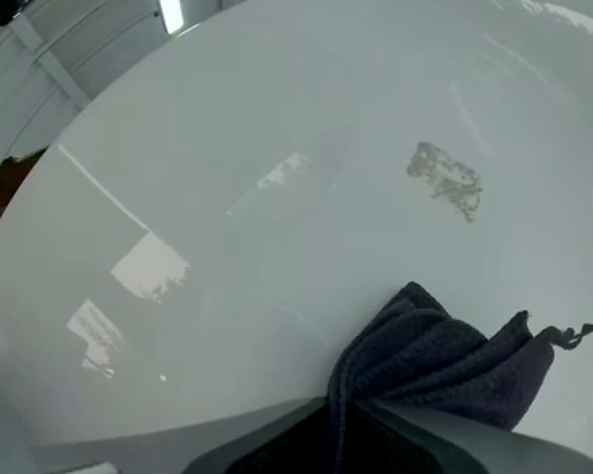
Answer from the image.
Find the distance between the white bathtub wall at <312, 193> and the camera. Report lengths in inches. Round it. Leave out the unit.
6
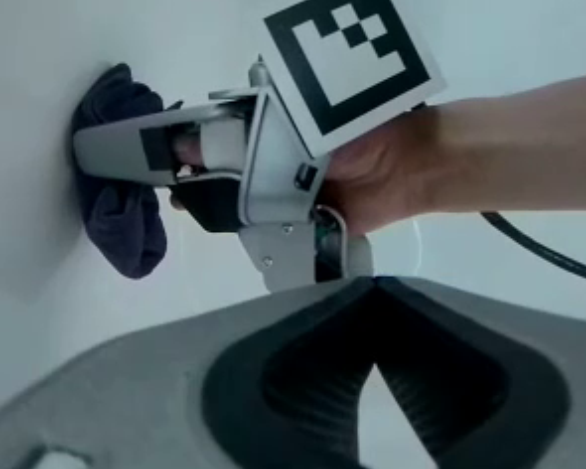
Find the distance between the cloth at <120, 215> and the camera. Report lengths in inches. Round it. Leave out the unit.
6
